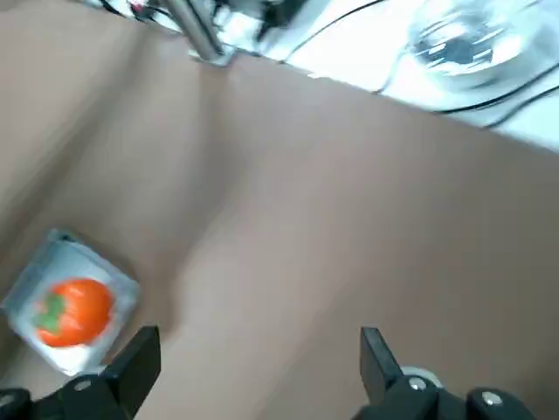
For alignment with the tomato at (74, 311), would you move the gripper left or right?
The answer is left.

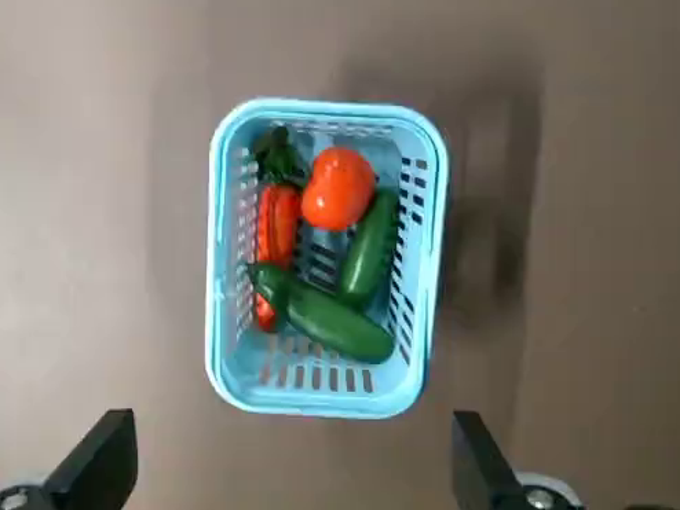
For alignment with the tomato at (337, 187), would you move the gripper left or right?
The answer is right.

